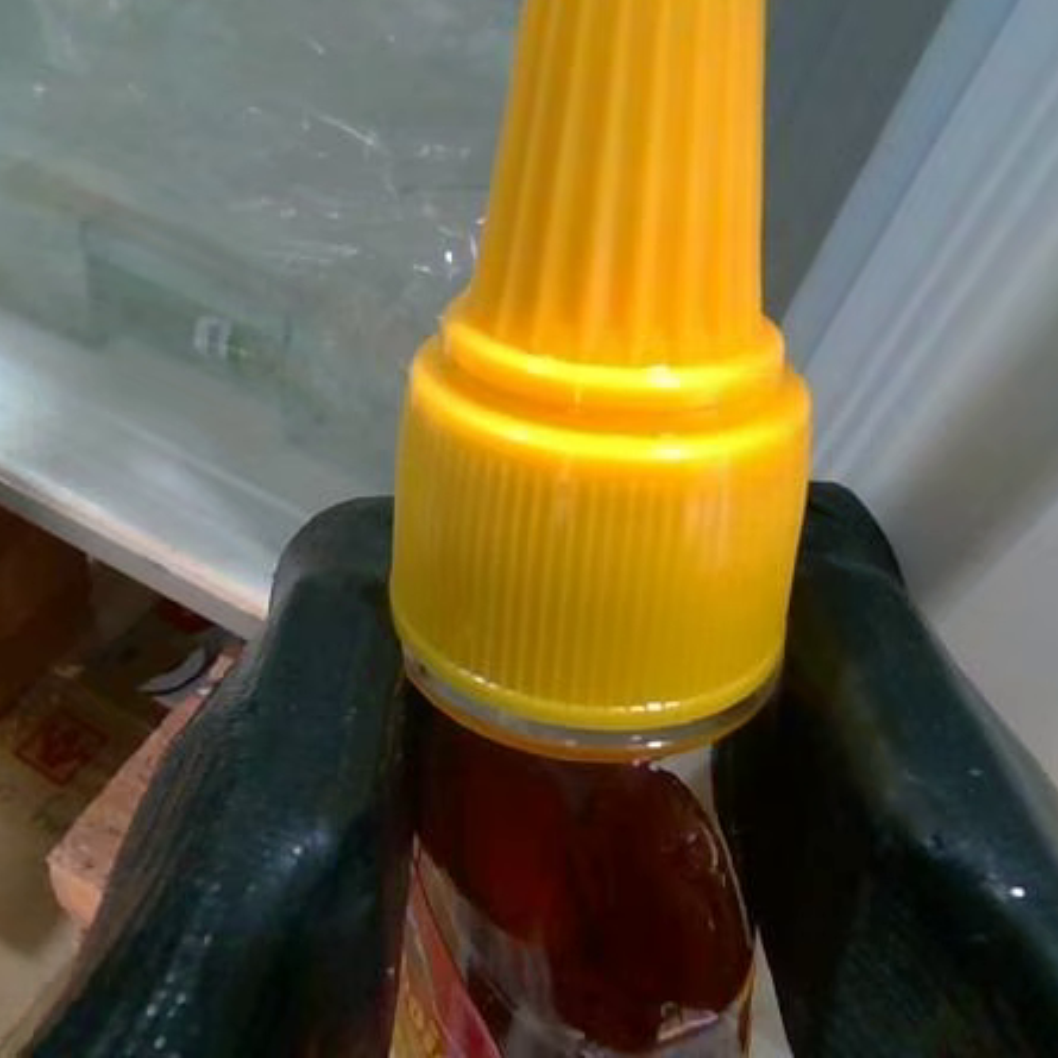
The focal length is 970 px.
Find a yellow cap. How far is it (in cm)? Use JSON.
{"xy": [602, 476], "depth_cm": 5.6}
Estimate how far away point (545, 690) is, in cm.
6.0
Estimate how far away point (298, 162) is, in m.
0.357
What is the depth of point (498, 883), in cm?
6.9
